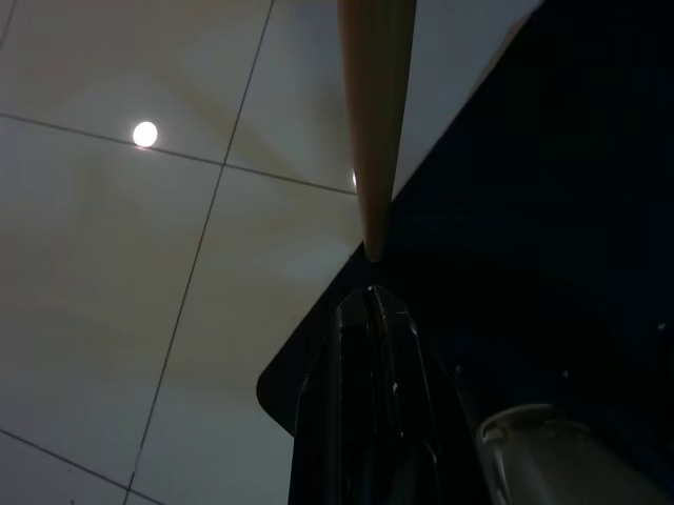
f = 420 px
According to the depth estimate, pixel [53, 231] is 85.6 centimeters from the camera.
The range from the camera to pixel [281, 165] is 75.4 centimeters.
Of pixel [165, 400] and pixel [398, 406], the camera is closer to pixel [398, 406].
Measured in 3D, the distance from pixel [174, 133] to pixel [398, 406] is 85.4 centimeters.
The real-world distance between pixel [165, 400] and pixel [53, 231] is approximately 43.4 centimeters.
